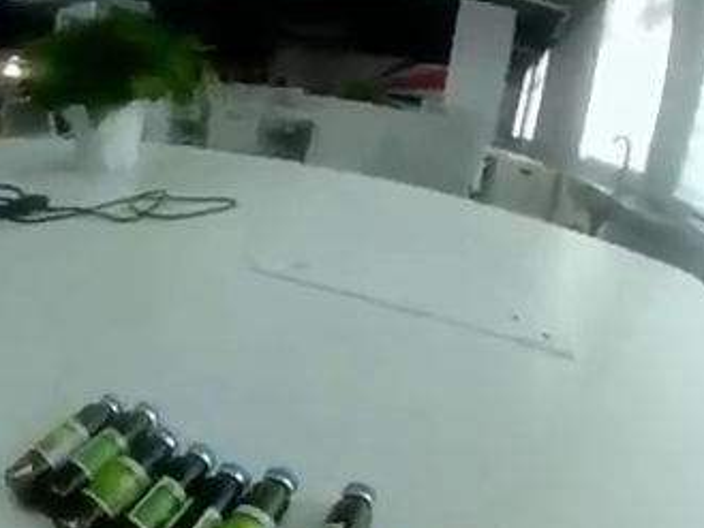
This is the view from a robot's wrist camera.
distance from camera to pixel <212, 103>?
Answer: 403.7 cm
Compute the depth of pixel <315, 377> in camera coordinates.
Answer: 26.0 cm
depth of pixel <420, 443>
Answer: 21.9 cm
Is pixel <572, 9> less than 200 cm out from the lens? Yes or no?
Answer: No
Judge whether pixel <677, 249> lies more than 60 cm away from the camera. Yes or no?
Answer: Yes
